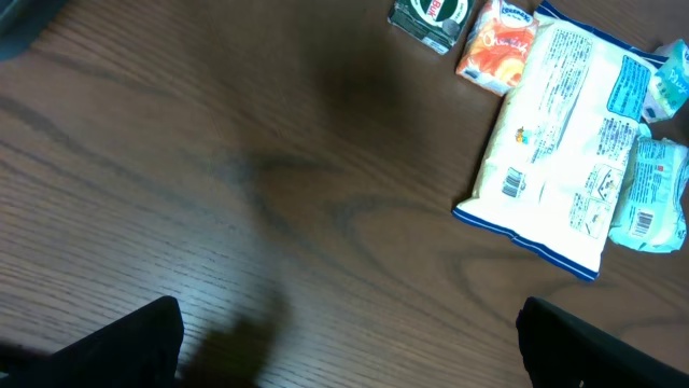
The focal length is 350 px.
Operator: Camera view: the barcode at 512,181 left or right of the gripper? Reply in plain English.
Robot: The barcode at 512,181 is positioned to the gripper's right.
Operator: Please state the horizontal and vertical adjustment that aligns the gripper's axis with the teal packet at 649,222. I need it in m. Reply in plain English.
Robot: The sideways and vertical offset from the gripper's axis to the teal packet at 649,222 is 0.270 m right and 0.085 m down.
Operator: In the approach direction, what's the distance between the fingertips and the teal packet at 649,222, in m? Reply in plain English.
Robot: The approach depth from the fingertips to the teal packet at 649,222 is about 0.195 m.
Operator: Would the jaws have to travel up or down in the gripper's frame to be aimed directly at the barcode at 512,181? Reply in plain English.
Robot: To aim directly at the barcode at 512,181, the end effector must shift, in its own frame, down.
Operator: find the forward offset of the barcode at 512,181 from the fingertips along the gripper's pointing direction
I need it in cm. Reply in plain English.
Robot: The fingertips would come level with the barcode at 512,181 after a forward move of 20.0 cm.
